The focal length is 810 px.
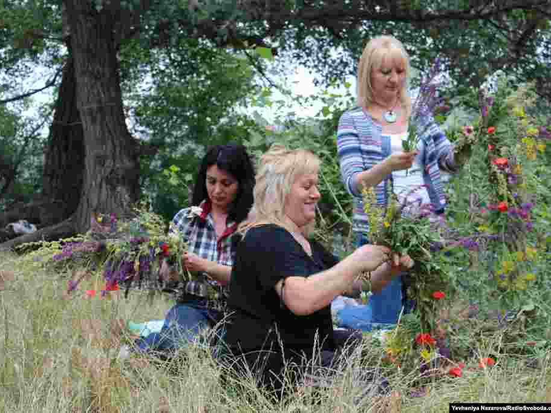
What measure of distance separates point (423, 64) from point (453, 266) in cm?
573

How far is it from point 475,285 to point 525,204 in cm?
41

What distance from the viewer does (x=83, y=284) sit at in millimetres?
4882

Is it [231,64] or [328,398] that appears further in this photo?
[231,64]

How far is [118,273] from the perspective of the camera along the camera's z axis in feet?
11.6

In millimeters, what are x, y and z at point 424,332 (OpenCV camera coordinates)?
(556, 472, 3037)

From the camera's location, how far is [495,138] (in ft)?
11.3

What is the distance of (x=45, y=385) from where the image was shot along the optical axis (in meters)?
2.96

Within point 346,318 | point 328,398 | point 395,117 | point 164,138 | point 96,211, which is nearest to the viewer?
point 328,398

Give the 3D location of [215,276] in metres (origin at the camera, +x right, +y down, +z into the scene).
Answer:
(-0.27, 0.31, 3.58)

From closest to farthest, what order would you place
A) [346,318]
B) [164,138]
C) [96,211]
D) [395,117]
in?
[395,117]
[346,318]
[96,211]
[164,138]

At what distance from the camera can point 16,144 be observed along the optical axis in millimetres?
11874

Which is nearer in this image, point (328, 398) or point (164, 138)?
point (328, 398)

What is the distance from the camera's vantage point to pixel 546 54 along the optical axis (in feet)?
29.0

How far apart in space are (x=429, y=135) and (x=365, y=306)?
1326 mm

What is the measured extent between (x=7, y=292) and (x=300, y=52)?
505 centimetres

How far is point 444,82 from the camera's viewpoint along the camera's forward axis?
858cm

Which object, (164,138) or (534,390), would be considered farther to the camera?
(164,138)

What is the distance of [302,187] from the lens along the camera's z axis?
2.88 metres

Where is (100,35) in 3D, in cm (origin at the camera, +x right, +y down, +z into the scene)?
(-173, -169, 804)

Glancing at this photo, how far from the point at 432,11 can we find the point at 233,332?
6.00m

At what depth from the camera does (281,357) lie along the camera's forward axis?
2824 millimetres

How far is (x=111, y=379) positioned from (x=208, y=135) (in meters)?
6.51
